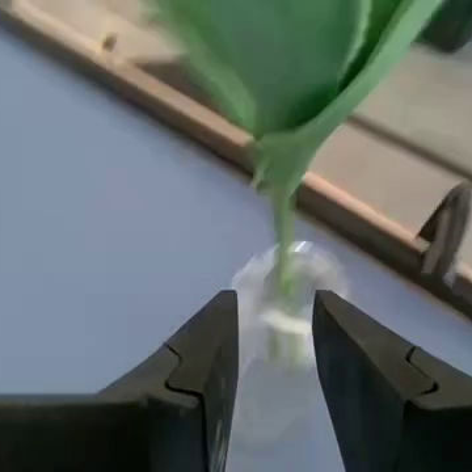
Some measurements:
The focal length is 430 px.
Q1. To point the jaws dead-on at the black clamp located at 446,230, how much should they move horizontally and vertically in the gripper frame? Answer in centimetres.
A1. right 14.1; down 4.7

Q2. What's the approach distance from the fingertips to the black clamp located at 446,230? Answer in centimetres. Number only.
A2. 19.5

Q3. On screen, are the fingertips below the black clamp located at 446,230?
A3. yes

